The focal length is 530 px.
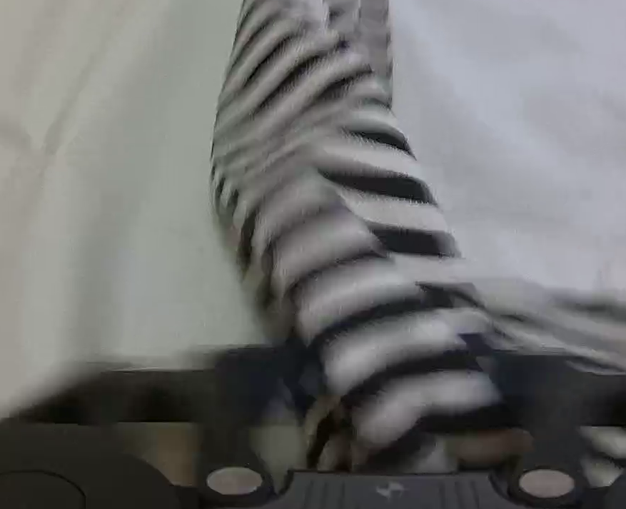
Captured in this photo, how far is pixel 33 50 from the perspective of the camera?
23.0 centimetres

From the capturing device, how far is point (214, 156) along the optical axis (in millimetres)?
215

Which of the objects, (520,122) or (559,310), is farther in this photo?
(520,122)

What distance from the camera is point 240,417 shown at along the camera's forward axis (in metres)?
0.081

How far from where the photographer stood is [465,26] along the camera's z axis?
0.763 ft

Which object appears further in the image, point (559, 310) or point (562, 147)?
point (562, 147)

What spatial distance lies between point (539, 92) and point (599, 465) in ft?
0.692

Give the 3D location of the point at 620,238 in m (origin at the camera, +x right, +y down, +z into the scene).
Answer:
(0.141, -0.005, 0.215)

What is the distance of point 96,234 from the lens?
20.7 cm

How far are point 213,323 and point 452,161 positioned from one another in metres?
0.118

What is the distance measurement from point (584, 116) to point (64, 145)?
9.76 inches

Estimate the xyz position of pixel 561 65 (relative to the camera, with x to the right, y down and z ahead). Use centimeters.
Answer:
(12.5, -9.5, 23.5)

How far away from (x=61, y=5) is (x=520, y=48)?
0.244m

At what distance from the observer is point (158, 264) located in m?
0.207

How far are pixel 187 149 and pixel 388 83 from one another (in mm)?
92

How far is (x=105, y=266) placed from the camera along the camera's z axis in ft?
0.671

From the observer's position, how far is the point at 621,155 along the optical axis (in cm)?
22.8

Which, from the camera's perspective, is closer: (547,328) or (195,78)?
(547,328)

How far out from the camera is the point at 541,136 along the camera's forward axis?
0.735 feet

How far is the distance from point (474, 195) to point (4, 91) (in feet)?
0.753

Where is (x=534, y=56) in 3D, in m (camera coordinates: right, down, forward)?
(0.109, -0.098, 0.234)
